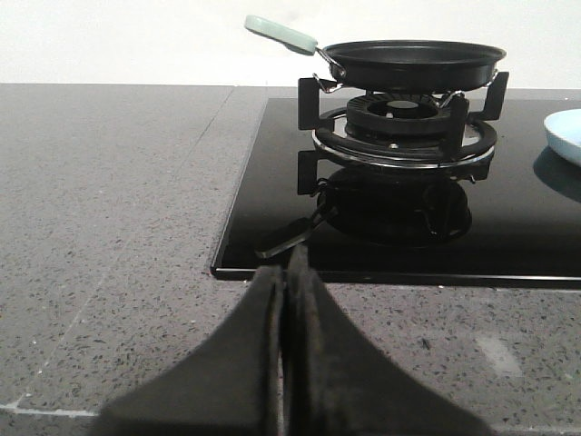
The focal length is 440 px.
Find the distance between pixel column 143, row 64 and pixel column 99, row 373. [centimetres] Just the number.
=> 60.4
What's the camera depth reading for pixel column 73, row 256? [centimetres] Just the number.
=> 27.0
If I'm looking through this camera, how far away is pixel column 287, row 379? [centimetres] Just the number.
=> 10.1
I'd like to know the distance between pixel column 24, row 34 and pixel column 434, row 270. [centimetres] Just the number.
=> 71.4
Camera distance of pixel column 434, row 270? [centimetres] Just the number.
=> 25.2
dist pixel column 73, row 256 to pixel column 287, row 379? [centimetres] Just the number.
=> 21.4
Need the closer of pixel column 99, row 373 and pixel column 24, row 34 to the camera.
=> pixel column 99, row 373
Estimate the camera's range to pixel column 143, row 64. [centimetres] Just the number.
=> 70.2
